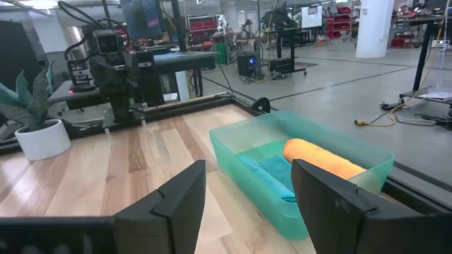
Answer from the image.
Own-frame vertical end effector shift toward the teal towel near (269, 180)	down
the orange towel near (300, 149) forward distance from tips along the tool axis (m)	0.275
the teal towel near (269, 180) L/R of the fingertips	right
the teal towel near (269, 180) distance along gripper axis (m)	0.193
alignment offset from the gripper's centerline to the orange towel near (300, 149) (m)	right by 0.121, down by 0.124
